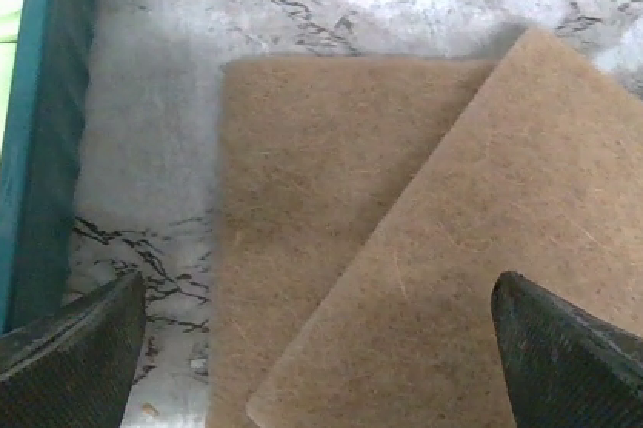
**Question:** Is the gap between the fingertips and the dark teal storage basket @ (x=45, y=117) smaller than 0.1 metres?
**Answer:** Yes.

